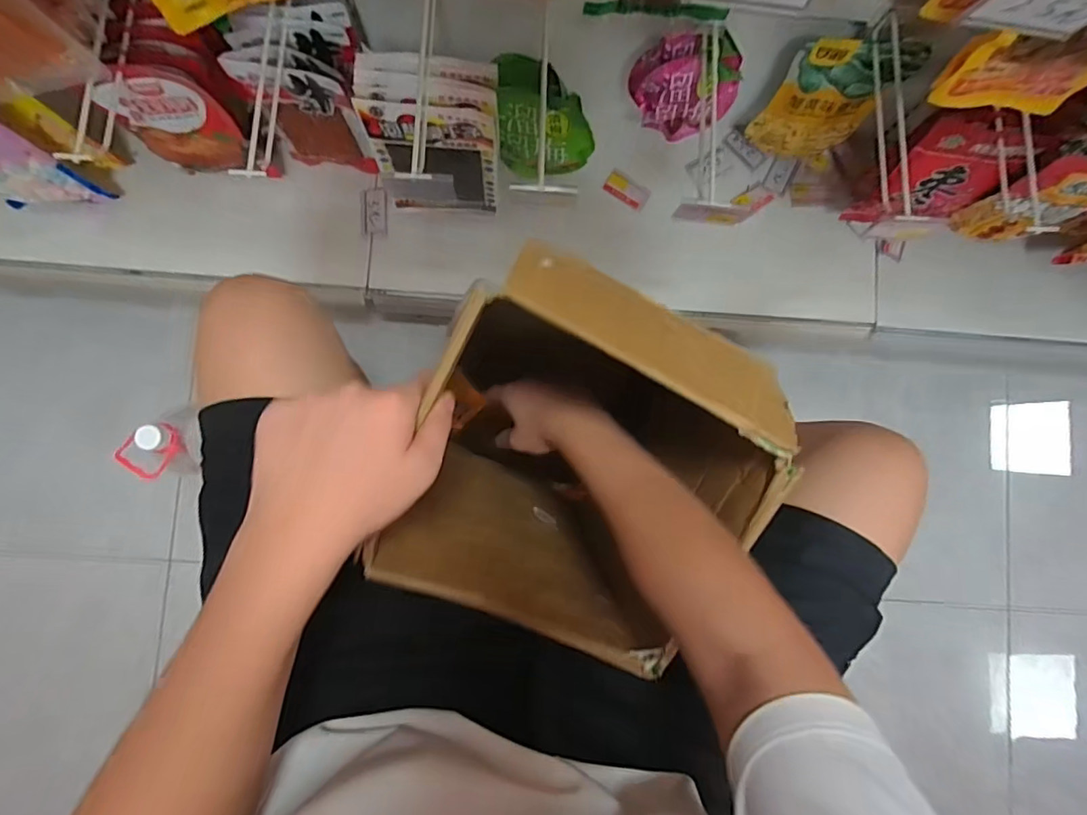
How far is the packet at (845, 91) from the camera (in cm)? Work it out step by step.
Endpoints: (780, 157), (905, 38)
Physical size ~ 25.4 cm
Size in pixels = sqrt((905 - 780)**2 + (157 - 38)**2) = 173 px
Focal length ~ 530 px
Distance from the camera = focal length * physical size / size in pixels = 530 * 25.4 / 173 = 77.8 cm
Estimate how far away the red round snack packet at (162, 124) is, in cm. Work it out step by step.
Endpoints: (125, 65), (229, 168)
Physical size ~ 20.2 cm
Size in pixels = sqrt((229 - 125)**2 + (168 - 65)**2) = 146 px
Distance from the camera = focal length * physical size / size in pixels = 530 * 20.2 / 146 = 73.3 cm
